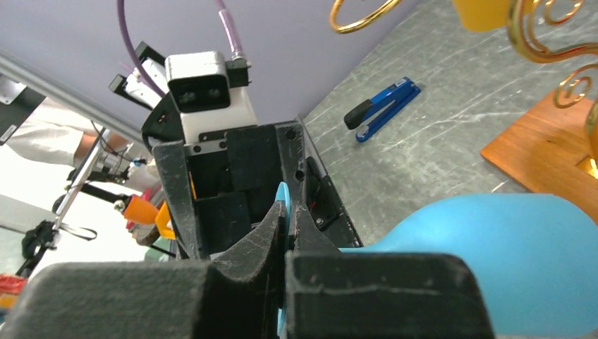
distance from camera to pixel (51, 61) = 0.642m
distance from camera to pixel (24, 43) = 0.615m
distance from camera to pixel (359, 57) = 0.793m
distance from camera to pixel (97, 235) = 2.783m
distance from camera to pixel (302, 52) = 0.752m
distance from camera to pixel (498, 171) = 0.401m
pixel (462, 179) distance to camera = 0.432m
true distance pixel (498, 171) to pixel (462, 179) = 0.047m
